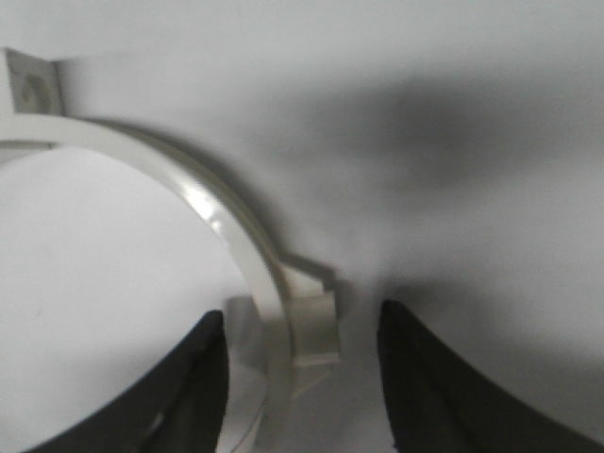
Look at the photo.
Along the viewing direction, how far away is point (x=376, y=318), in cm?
12.0 cm
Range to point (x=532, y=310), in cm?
11.9 cm
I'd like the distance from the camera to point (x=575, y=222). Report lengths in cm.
11.6 cm
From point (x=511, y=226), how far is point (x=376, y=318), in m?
0.041 m
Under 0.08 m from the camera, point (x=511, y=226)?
no
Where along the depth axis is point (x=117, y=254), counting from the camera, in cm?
12.3 cm
